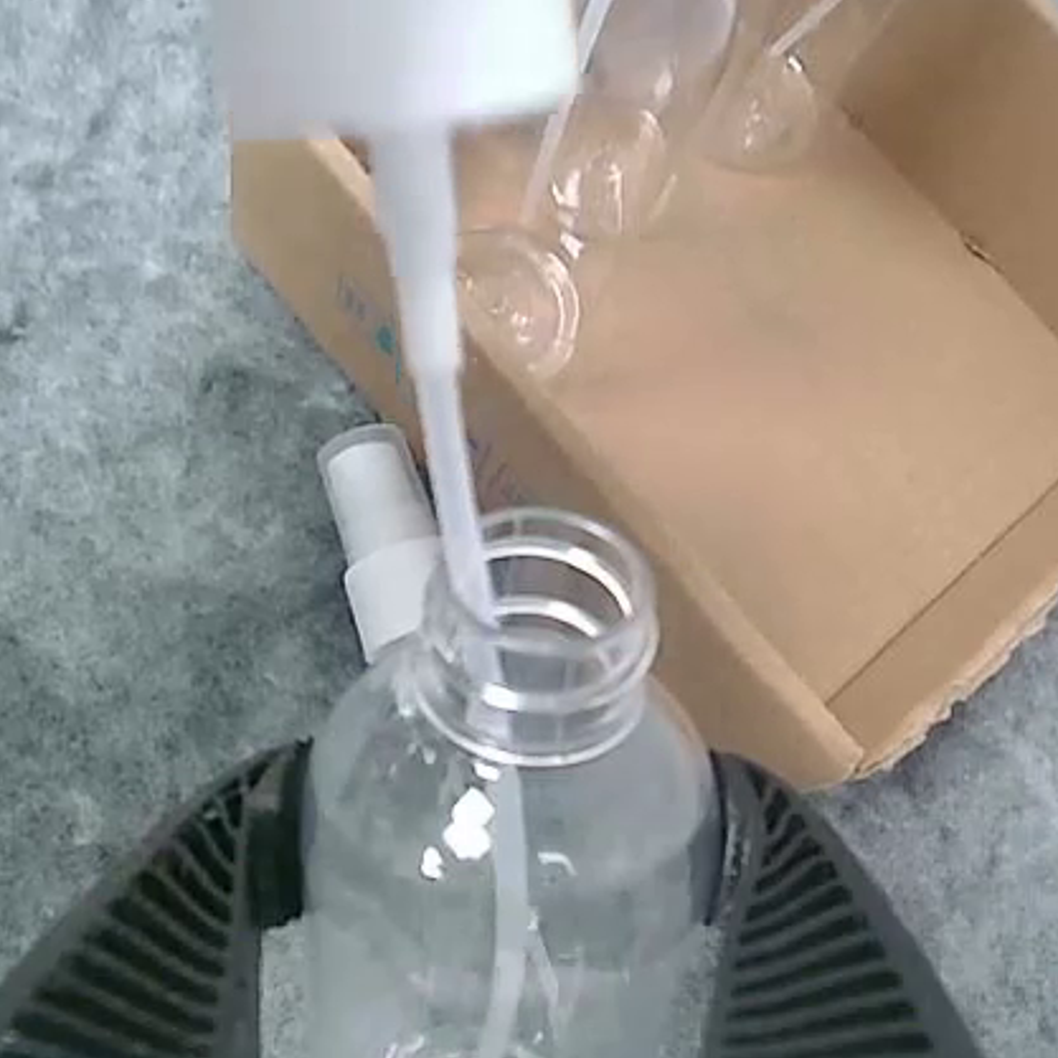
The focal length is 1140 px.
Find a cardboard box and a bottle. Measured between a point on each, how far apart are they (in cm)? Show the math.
Cardboard box: pixel (886, 384), depth ≈ 26.9 cm
Bottle: pixel (536, 716), depth ≈ 11.0 cm
Gap in the image plane ≈ 10.7 cm
Depth gap = 26.9 − 11.0 = 15.9 cm
Straight-line distance = √(gap in the image plane² + depth gap²) = √(10.7² + 15.9²) = 19.2 cm
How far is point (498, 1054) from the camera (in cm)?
13.2
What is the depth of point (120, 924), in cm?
9.9
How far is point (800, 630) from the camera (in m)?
0.243
